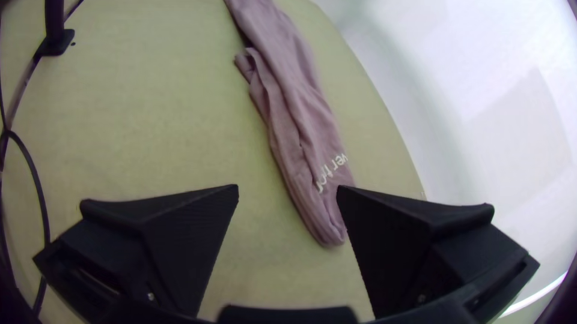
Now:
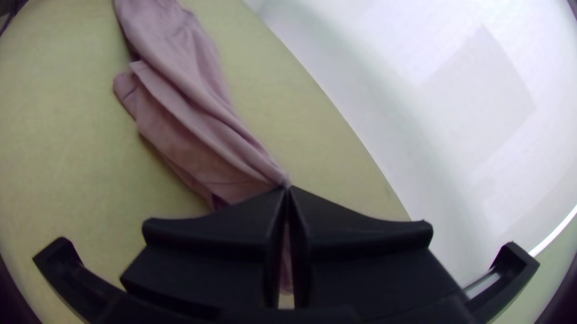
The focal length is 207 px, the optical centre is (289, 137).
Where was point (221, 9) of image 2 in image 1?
[308, 18]
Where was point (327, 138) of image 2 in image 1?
[388, 149]
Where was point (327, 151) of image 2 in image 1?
[387, 159]
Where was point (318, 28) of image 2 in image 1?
[390, 51]
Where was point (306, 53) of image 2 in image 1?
[376, 71]
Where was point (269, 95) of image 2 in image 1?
[350, 104]
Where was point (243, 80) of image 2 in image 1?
[332, 86]
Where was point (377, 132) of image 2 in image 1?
[425, 155]
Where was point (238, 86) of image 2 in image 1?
[329, 91]
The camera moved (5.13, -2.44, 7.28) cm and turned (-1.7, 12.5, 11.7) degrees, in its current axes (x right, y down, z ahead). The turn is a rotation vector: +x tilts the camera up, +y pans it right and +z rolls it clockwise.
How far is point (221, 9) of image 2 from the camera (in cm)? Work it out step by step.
In image 1: (308, 18)
Lens distortion: too large to triangulate
Estimated depth ≈ 48.1 cm
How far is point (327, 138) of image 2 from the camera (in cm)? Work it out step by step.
In image 1: (388, 149)
Lens distortion: too large to triangulate
Estimated depth ≈ 38.5 cm
